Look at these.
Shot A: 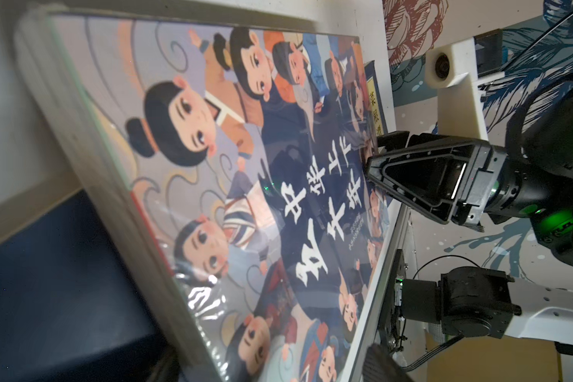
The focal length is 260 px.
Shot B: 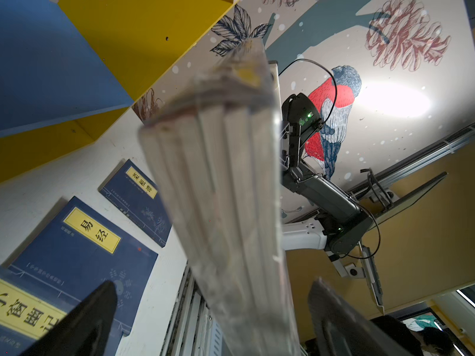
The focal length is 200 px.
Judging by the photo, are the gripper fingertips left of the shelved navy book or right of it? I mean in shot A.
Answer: right
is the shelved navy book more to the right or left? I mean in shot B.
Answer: left
